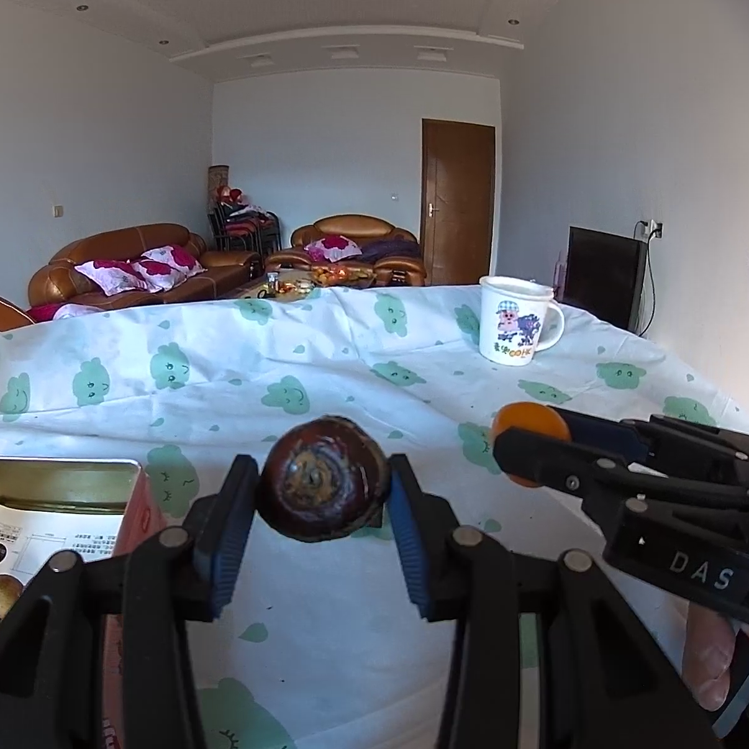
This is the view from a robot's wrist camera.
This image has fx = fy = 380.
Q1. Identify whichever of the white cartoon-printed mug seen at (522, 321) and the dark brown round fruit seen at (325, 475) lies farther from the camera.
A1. The white cartoon-printed mug.

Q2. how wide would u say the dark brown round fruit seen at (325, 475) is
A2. 3.9 cm.

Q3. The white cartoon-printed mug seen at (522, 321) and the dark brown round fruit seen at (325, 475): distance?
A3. 39.1 cm.

